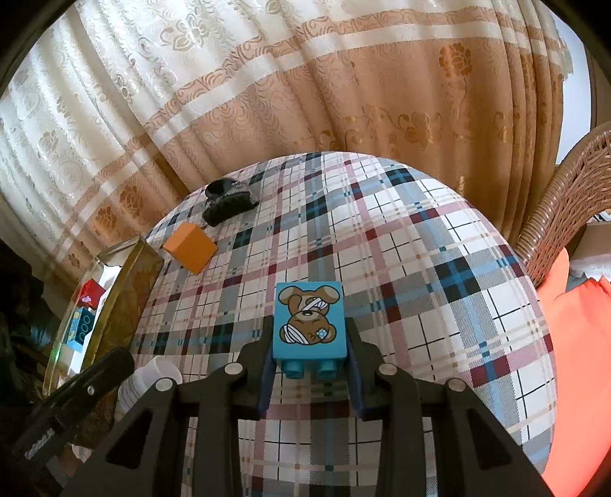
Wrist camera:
hey which is further back, the orange block located at (189, 246) or the blue toy brick located at (308, 325)
Format: JSON
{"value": "orange block"}
Can you tell me whether point (340, 194) or point (476, 138) is closer to the camera? Format: JSON
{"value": "point (340, 194)"}
How far off is point (138, 110) from whoever took this picture, in centimetres? Format: JSON
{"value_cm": 28.5}
does point (246, 86) sit closer to the lens than point (243, 393) does
Format: JSON
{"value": false}
